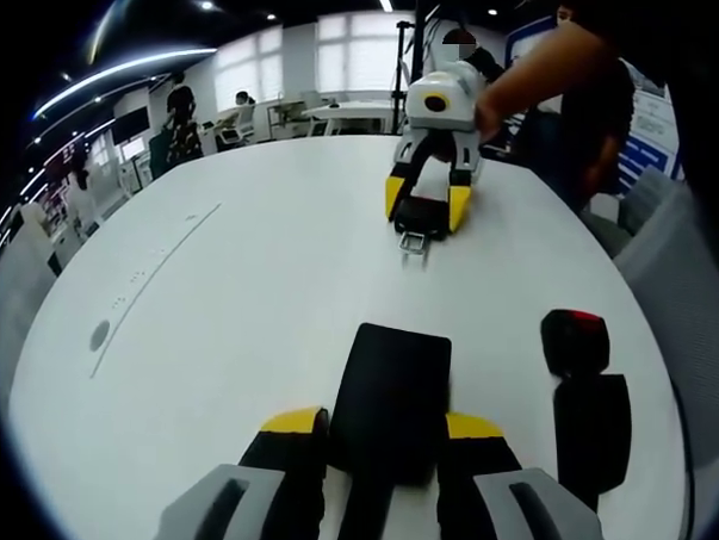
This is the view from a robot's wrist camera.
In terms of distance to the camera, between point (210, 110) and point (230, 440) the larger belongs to point (210, 110).
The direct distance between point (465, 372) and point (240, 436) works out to 13.8 centimeters.
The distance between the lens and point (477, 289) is 18.4 centimeters.
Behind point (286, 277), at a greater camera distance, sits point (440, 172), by 18.8 centimeters.
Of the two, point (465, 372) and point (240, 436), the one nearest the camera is point (240, 436).
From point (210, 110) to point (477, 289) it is 504.9 centimeters.
